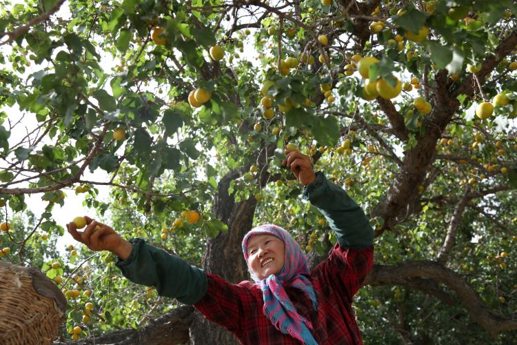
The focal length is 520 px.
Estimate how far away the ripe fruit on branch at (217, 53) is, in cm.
194.5
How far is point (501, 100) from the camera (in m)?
1.82
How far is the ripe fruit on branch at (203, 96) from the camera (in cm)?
150.1
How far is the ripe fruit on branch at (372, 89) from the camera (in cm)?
132.7
